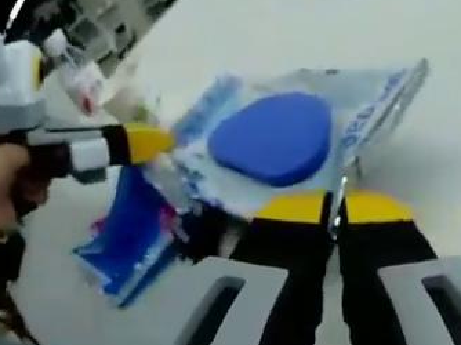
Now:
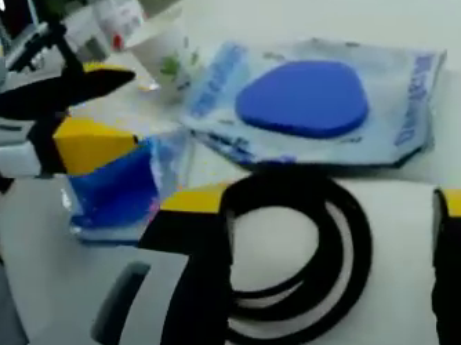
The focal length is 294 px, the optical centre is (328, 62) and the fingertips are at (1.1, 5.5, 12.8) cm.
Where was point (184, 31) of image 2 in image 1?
[146, 79]
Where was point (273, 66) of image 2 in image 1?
[244, 105]
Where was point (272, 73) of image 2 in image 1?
[240, 113]
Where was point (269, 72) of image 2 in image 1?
[238, 112]
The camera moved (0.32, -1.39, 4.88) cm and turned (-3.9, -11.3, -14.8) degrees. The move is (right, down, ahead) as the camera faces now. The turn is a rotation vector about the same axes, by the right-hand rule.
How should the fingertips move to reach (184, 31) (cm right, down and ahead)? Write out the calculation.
In image 1: (146, 79)
Lens distortion: too large to triangulate
Depth ≈ 26.4 cm
Right of the camera ≈ -14.2 cm
Down from the camera ≈ -3.1 cm
From the fingertips = (right, down, depth) - fingertips = (-14.2, -3.1, 26.4) - (1.1, 5.5, 12.8) = (-15.3, -8.6, 13.6) cm
If I closed now, would that point be between the fingertips? no
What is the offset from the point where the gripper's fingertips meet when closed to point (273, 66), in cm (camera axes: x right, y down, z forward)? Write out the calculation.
In image 1: (244, 105)
Lens distortion: too large to triangulate
Depth ≈ 26.6 cm
Right of the camera = (x - centre x) * depth / focal length = (273 - 328) * 26.6 / 294 = -5.0 cm
Down from the camera = (y - centre y) * depth / focal length = (66 - 62) * 26.6 / 294 = 0.4 cm
From the fingertips = (right, down, depth) - fingertips = (-5.0, 0.4, 26.6) - (1.1, 5.5, 12.8) = (-6.1, -5.1, 13.8) cm
If I closed now, would that point be between the fingertips? no
